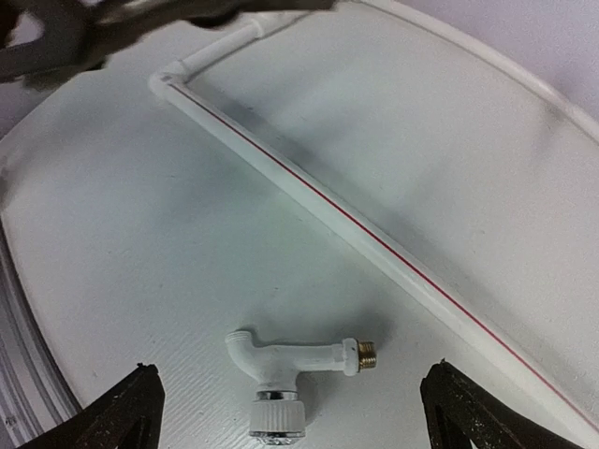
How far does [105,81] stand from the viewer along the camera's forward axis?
0.402 meters

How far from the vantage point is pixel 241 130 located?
300mm

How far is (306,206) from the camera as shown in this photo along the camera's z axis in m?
0.270

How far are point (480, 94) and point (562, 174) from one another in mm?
151

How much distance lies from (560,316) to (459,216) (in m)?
0.145

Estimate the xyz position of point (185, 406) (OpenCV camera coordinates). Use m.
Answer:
(-0.083, 0.140, 0.213)

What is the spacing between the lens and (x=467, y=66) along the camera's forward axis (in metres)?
0.383

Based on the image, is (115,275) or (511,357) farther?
(115,275)

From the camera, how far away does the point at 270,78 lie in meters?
0.371

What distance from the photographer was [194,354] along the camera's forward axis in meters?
0.232

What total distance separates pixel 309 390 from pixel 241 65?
0.381 meters

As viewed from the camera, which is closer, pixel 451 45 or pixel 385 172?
pixel 385 172

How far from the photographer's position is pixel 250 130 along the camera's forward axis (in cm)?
33.1

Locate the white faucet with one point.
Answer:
(289,361)

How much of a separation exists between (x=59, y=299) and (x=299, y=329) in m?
0.234

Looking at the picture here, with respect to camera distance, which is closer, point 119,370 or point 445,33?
point 119,370

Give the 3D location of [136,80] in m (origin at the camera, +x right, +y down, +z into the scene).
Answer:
(-0.224, -0.206, 0.393)

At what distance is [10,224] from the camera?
296 mm
